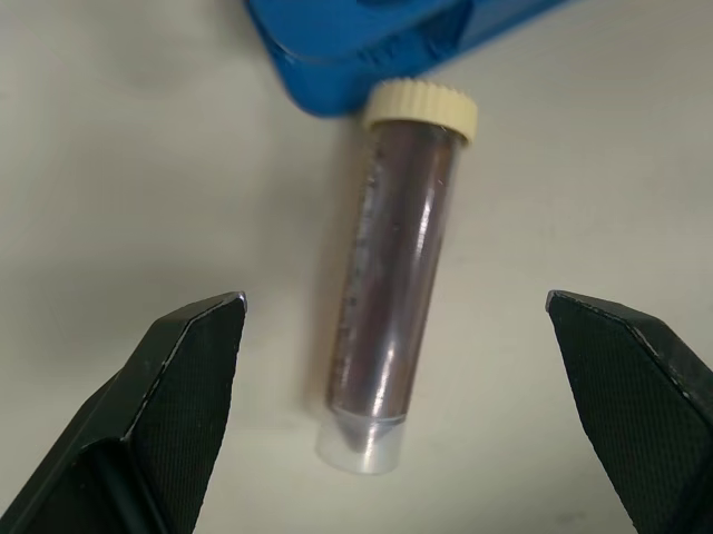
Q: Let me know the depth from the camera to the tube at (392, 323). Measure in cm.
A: 14.1cm.
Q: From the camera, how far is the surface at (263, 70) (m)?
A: 0.159m.
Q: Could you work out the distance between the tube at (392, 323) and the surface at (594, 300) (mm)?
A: 65mm.
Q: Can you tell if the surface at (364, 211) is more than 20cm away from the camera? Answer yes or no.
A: No.
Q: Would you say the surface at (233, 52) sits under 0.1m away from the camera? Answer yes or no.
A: No.
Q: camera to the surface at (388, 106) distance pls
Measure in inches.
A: 5.4in.
